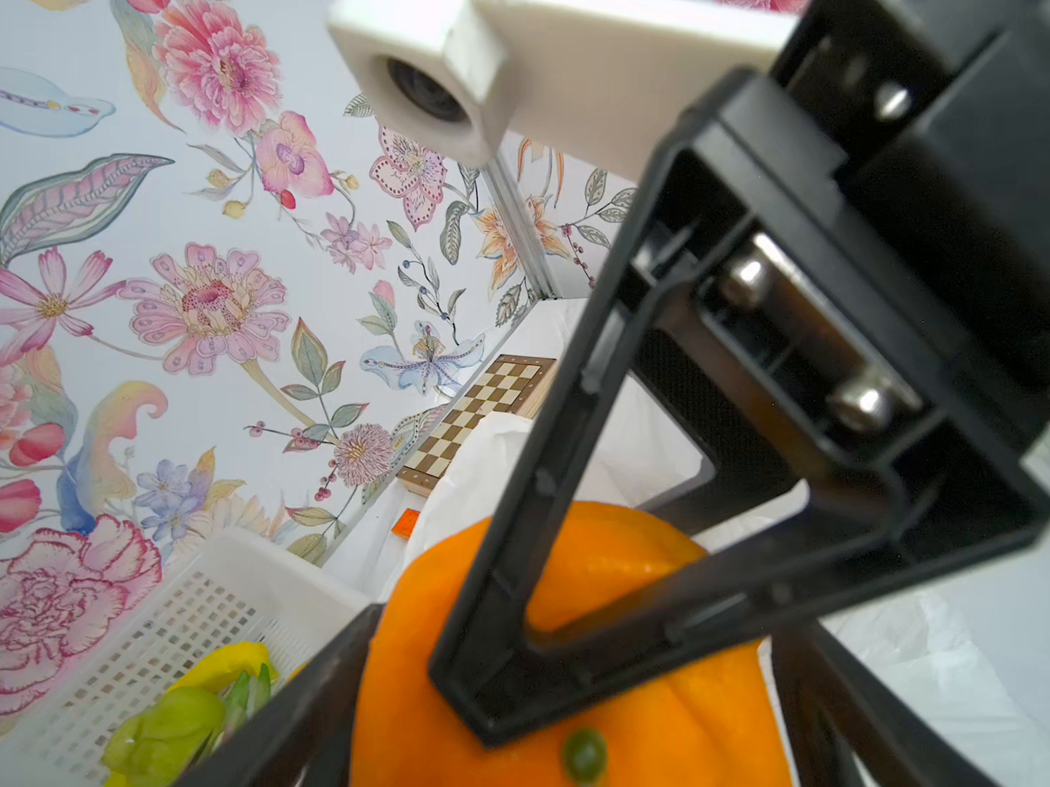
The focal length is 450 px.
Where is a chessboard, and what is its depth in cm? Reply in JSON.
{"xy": [507, 385], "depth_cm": 65.9}
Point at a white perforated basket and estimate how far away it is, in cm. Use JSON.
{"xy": [245, 591], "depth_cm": 51.5}
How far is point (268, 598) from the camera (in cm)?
52.2
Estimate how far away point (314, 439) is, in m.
0.611
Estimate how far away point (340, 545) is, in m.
0.581
